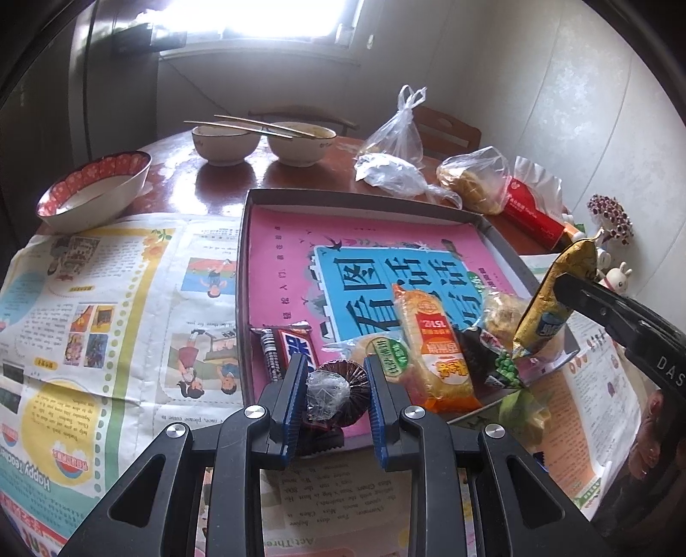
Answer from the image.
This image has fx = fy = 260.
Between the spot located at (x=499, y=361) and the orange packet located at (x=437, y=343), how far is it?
4.7 cm
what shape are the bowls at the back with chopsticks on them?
They're round.
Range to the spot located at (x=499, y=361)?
14.9 cm
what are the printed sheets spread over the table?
They're newspaper pages.
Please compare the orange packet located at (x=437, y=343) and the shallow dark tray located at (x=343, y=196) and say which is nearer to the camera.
the orange packet
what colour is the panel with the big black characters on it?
Bright blue
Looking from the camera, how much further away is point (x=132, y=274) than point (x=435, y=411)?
4.3 cm
